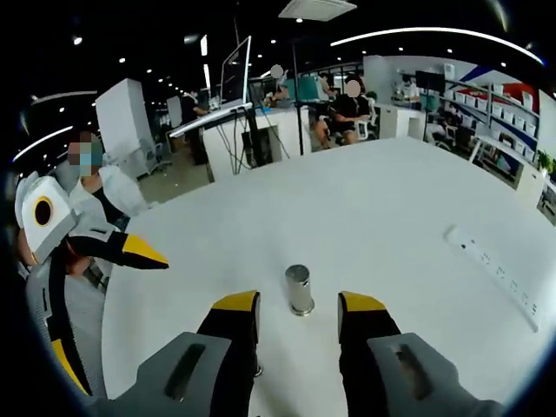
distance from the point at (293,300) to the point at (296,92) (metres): 1.720
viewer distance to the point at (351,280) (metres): 0.193
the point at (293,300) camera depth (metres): 0.152
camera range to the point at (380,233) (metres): 0.246
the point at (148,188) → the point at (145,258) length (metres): 3.526
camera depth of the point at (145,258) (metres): 0.116
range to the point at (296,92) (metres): 1.418
